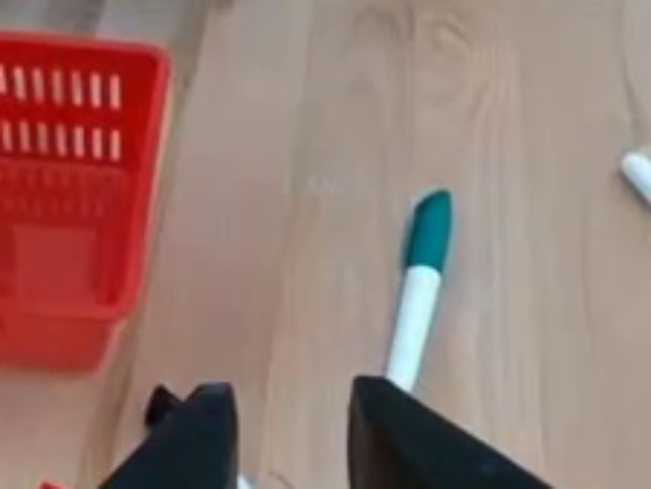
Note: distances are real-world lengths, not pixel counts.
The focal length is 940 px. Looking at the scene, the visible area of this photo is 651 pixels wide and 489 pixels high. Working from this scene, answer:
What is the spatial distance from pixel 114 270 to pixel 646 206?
0.700ft

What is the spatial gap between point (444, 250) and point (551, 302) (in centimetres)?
4.4

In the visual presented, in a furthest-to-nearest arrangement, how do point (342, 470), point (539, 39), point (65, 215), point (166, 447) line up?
point (539, 39)
point (65, 215)
point (342, 470)
point (166, 447)

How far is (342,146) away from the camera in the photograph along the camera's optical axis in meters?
0.388

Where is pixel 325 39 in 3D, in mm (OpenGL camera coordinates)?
(-2, 92, -424)

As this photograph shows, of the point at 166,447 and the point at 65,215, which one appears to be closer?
the point at 166,447

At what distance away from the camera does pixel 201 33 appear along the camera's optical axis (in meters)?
0.415

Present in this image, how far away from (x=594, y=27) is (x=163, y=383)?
0.269 meters

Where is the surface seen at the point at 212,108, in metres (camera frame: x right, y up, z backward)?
(-0.049, 0.057, -0.390)

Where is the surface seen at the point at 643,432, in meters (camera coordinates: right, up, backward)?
(0.106, -0.064, -0.333)

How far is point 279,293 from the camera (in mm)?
342

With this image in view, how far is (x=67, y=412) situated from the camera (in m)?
0.301

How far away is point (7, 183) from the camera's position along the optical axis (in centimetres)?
34.7

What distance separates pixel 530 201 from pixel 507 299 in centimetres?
5.0

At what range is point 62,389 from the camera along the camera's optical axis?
12.04 inches

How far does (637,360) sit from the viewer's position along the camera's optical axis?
34.9cm

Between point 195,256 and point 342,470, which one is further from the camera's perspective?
point 195,256

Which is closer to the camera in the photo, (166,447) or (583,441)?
(166,447)

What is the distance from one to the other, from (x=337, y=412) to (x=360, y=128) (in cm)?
13.1

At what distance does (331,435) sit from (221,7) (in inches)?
8.37

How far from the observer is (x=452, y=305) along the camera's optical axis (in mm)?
351

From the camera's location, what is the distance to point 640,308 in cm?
36.2

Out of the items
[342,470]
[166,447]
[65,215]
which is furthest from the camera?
[65,215]
